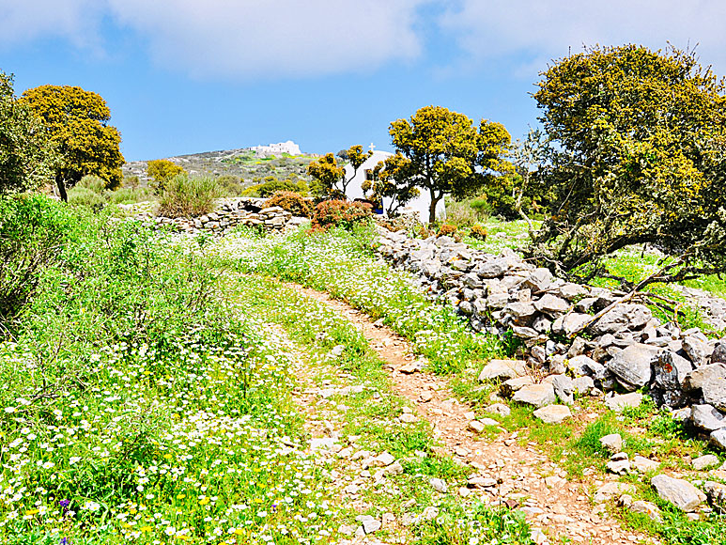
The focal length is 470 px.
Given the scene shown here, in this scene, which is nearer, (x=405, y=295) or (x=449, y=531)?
(x=449, y=531)

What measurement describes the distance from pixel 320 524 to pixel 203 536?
3.31 ft

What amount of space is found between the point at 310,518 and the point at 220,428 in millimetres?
1509

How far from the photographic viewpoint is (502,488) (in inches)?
191

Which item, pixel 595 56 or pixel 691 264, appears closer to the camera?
pixel 691 264

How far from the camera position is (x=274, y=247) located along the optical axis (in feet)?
55.3

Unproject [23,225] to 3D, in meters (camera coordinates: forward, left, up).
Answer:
(9.88, 7.11, 0.99)

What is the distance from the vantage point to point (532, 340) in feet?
25.2

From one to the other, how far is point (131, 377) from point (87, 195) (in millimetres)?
21031

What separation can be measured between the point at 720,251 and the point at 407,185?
61.1 feet

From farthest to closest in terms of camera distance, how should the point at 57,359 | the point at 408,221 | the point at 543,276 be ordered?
the point at 408,221, the point at 543,276, the point at 57,359

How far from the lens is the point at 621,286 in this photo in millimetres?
10142

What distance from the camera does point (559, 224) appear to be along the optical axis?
11.8m

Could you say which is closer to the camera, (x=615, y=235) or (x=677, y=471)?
(x=677, y=471)

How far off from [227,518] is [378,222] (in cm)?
1601

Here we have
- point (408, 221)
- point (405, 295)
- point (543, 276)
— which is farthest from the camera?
point (408, 221)

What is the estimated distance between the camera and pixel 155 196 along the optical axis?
25653 mm

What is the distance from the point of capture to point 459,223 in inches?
1036

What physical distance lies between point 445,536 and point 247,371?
3939mm

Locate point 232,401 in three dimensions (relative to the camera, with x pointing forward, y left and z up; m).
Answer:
(6.22, 1.72, -1.70)

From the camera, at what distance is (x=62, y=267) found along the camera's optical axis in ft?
29.2

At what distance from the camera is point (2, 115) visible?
9.54 meters

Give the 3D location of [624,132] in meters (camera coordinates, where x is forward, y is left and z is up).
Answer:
(10.61, -5.87, 3.16)
